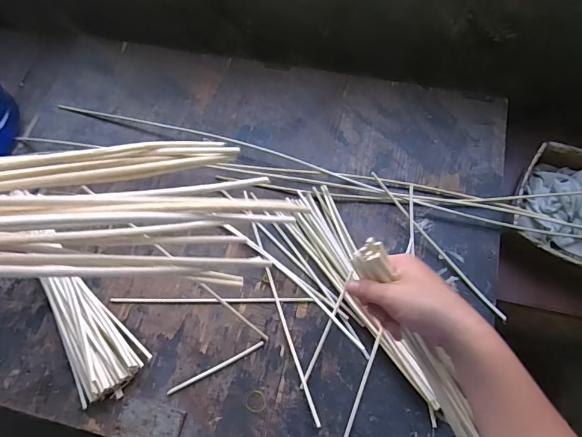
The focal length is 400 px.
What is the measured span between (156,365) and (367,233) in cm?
50.2

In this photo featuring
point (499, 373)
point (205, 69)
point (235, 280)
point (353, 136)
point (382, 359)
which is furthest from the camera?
point (205, 69)

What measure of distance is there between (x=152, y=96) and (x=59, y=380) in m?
0.683

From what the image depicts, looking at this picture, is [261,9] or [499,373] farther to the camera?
[261,9]

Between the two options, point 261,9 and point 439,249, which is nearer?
point 439,249

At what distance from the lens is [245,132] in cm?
98.3

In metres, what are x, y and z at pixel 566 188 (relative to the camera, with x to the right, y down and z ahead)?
(0.596, -0.066, 0.858)

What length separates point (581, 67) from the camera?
0.962 meters

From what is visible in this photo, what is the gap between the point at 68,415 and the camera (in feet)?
2.498

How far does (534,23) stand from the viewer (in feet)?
3.004

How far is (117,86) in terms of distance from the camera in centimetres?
106.3

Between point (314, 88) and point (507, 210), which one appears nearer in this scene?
point (507, 210)

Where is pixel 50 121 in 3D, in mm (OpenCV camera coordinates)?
(-604, -244, 1035)

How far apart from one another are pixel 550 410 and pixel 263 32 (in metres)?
0.978

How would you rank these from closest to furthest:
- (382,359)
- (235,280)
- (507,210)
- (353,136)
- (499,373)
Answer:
(499,373)
(235,280)
(382,359)
(507,210)
(353,136)

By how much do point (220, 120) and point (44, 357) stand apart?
0.633 meters

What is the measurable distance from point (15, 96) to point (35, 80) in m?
0.064

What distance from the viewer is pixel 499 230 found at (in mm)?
836

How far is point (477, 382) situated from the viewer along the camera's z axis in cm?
37.0

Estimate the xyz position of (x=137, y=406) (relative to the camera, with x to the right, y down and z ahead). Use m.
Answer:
(-0.282, 0.346, 0.753)

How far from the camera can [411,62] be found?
104.2cm

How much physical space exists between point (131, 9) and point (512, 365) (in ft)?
3.946

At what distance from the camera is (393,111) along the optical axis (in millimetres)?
971
